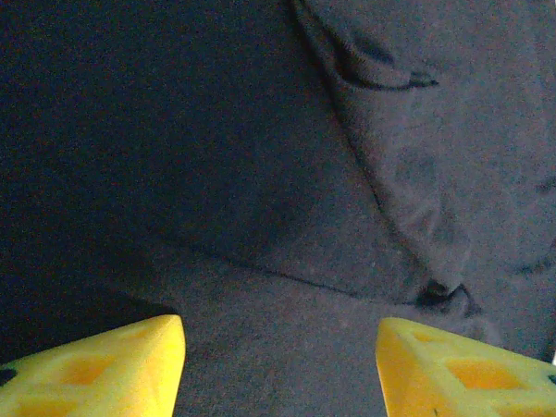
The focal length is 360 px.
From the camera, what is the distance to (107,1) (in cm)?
7.6

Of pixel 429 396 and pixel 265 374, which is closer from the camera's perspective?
pixel 429 396

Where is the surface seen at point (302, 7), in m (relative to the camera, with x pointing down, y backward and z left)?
(-0.064, -0.113, -0.008)

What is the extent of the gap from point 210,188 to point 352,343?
0.329 feet

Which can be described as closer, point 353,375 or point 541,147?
point 353,375

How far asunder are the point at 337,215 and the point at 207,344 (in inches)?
2.60

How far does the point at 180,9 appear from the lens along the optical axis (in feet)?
0.285

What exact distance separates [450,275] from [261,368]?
147 mm

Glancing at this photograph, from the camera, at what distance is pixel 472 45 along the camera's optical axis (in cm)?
20.4

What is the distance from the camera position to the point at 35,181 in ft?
0.233

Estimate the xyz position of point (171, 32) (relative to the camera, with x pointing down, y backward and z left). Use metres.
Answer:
(-0.043, -0.086, 0.026)

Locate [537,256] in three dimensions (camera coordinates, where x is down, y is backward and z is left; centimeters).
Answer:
(5.0, -37.4, -26.9)

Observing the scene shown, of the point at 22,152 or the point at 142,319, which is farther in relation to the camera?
the point at 142,319

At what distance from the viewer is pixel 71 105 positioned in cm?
7.4

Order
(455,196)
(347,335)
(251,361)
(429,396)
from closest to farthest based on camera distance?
(429,396) → (251,361) → (347,335) → (455,196)

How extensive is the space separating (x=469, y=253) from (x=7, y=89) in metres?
0.253

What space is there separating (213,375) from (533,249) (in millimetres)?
371

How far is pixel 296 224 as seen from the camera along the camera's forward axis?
12.4 cm

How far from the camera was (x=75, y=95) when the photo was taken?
7.4cm

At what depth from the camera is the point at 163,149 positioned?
88 mm

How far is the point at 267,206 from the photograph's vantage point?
0.114 meters

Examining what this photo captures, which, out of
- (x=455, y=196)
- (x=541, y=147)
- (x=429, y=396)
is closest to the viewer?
(x=429, y=396)

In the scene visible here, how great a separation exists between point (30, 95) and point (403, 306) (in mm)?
177
